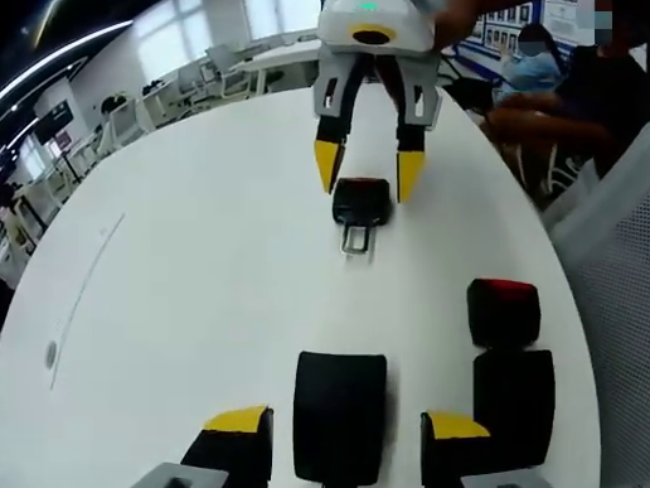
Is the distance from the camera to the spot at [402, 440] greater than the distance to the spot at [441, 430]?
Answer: Yep.
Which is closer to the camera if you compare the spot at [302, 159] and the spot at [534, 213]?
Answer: The spot at [534, 213].
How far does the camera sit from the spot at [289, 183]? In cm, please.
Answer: 30.2 cm.
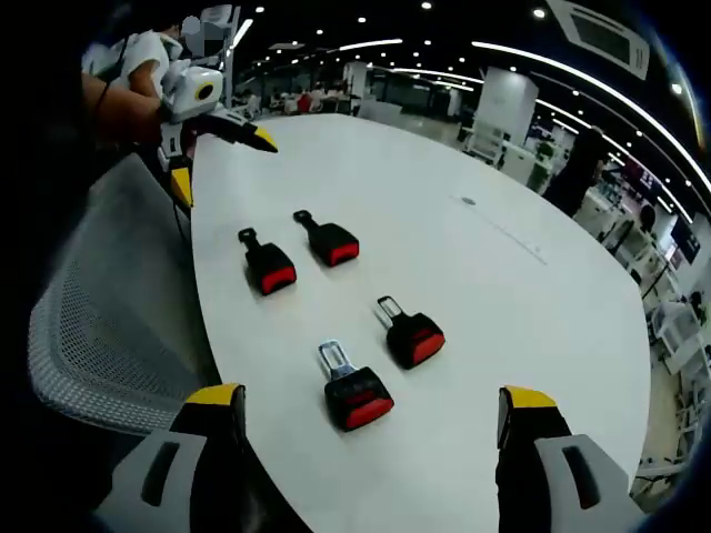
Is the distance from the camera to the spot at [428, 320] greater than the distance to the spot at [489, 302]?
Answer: Nope.
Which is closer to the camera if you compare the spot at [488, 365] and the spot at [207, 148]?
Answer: The spot at [488, 365].
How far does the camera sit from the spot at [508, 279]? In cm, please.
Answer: 35.0 cm.
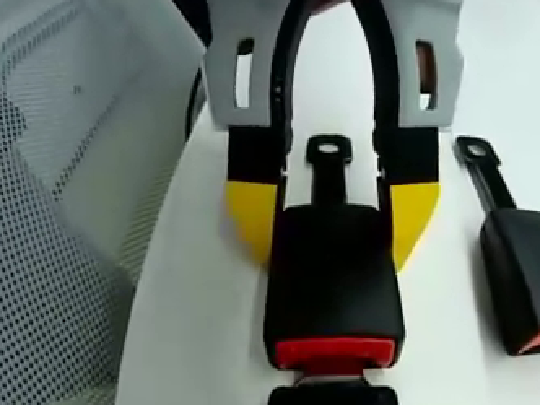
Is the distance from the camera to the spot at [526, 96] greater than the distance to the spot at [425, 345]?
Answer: Yep.
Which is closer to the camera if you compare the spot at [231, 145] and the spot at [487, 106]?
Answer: The spot at [231, 145].
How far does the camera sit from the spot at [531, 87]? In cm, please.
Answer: 29.8 cm.
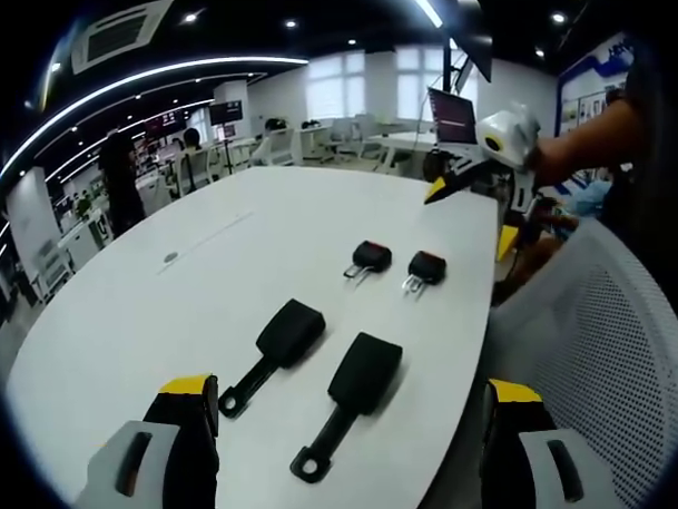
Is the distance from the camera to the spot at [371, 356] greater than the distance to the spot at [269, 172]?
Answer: Nope.
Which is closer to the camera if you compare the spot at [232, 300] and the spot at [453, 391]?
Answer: The spot at [453, 391].
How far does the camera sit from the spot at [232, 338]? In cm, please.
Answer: 27.1 cm.
